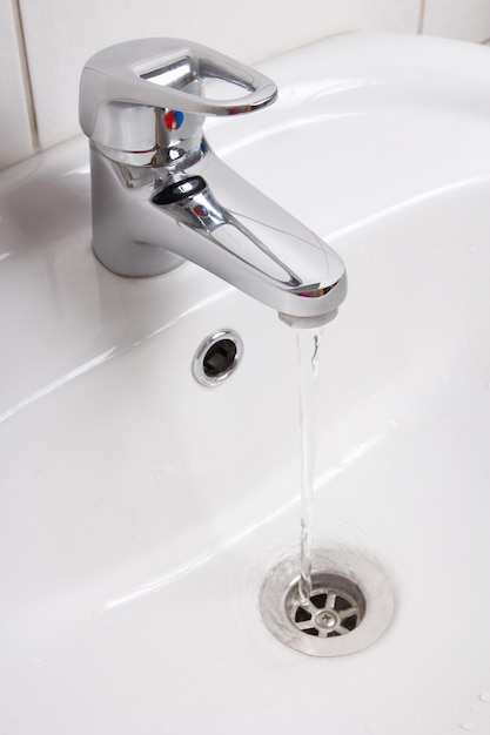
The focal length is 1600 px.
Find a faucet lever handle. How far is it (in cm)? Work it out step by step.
Pixel: (174, 79)
Edges: (82, 79), (275, 86)
Apparent span = √((275 - 82)² + (86 - 79)²) = 193 px
True span ≈ 8.3 cm
Distance from the camera = focal length · true span / apparent span = 1600 · 8.3 / 193 = 68.8 cm
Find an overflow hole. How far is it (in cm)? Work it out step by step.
Pixel: (217, 357)
Edges: (200, 382), (234, 332)
Apparent span = √((234 - 200)² + (382 - 332)²) = 60 px
True span ≈ 3.0 cm
Distance from the camera = focal length · true span / apparent span = 1600 · 3.0 / 60 = 80.0 cm
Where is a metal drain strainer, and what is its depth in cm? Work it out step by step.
Pixel: (328, 605)
Edges: (260, 608), (393, 600)
Apparent span = √((393 - 260)² + (608 - 600)²) = 133 px
True span ≈ 6.7 cm
Distance from the camera = focal length · true span / apparent span = 1600 · 6.7 / 133 = 80.6 cm
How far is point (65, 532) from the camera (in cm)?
75.9
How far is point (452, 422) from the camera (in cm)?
86.2
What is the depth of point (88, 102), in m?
0.696
